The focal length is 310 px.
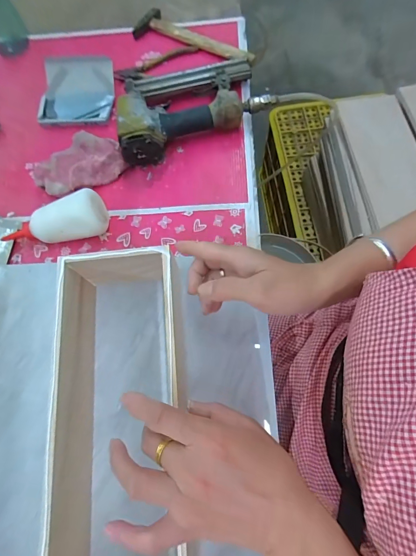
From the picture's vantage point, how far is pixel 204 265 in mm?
338

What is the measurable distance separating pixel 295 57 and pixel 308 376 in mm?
1595

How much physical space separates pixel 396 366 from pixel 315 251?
68.3 centimetres

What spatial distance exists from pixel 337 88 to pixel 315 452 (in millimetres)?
1673

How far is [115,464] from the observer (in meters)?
0.232

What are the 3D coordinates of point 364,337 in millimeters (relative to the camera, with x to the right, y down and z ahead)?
(115, 43, 226)

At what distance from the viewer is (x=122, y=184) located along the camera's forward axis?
492mm

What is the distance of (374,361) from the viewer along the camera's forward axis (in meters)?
0.211

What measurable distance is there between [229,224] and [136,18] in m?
0.600

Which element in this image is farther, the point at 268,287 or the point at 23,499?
the point at 23,499

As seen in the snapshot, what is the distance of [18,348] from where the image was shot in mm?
408

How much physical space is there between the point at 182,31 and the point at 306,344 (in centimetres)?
59.8

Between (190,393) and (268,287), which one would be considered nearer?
(268,287)

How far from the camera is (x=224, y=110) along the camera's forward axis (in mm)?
468

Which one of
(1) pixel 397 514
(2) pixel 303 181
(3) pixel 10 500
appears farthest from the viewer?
(2) pixel 303 181

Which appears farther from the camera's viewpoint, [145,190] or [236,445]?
[145,190]

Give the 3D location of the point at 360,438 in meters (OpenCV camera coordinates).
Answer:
(0.104, 0.109, 0.211)

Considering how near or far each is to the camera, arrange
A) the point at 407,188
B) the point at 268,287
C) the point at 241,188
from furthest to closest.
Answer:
the point at 407,188, the point at 241,188, the point at 268,287

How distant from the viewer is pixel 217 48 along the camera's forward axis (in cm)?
56.2

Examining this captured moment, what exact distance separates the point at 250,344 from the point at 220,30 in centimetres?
61.7

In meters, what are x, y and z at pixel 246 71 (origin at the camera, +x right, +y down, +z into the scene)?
(0.065, -0.348, 0.520)

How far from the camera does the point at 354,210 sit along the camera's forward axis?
2.021 ft

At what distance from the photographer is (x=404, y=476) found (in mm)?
177
